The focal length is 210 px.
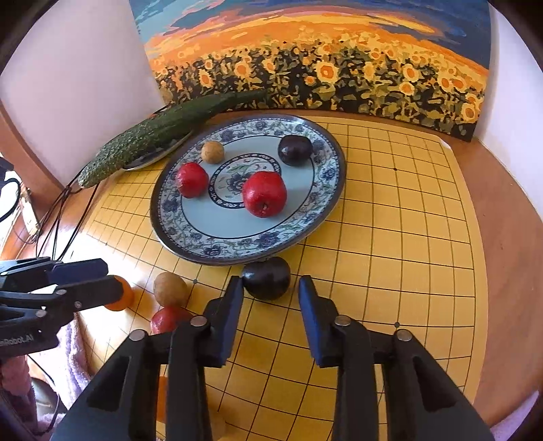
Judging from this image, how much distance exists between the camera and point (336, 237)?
142 millimetres

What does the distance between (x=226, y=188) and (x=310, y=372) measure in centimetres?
15.7

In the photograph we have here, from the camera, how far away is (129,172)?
0.820 ft

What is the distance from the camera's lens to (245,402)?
0.09 meters

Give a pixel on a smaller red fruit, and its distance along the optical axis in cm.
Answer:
(192, 180), 16.0 cm

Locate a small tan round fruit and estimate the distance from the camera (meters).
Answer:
[212,152], 0.183 meters

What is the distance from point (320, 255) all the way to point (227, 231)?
7.0cm

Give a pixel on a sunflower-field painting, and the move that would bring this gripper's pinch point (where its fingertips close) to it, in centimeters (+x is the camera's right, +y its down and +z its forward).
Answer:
[322, 61], offset (5.7, -23.3, 5.4)

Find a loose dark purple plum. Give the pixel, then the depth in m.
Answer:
(266,278), 0.113 m

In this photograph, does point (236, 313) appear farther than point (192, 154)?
No

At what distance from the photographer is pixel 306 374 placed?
0.10 m

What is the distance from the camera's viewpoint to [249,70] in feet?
0.71

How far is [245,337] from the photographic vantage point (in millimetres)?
117

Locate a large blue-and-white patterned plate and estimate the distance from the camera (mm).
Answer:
(331, 173), 156 mm

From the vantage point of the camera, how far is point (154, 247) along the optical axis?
0.17m

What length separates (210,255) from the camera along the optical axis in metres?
0.14

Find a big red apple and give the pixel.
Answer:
(265, 193)

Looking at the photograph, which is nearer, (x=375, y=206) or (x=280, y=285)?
(x=280, y=285)

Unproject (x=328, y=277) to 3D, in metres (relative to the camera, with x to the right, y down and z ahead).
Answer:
(0.035, 0.032, 0.129)

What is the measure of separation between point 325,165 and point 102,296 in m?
0.20

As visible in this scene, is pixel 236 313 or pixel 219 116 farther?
pixel 219 116

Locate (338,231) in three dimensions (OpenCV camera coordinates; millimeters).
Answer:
(46, 3, 144)

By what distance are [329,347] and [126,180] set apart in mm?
310
